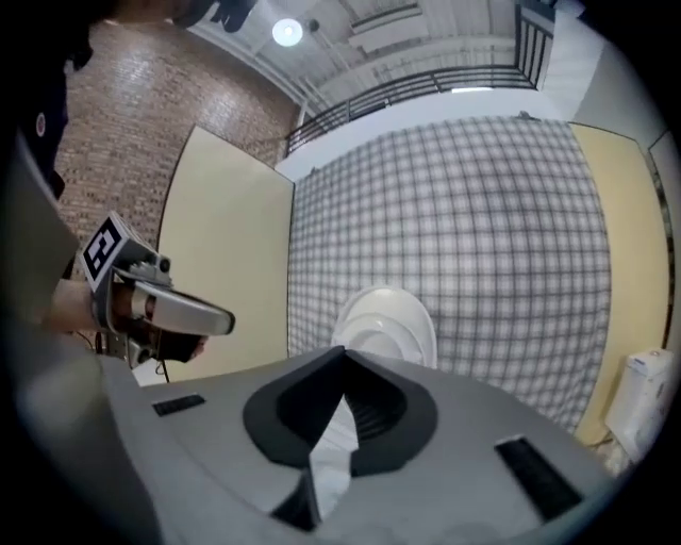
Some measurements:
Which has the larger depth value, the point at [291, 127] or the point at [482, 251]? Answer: the point at [291, 127]
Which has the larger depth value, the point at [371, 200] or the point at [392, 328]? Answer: the point at [371, 200]
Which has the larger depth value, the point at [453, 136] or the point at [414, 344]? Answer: the point at [453, 136]
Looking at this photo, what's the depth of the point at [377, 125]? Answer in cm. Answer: 138.2cm
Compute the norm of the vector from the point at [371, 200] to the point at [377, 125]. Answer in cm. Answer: 140.5cm
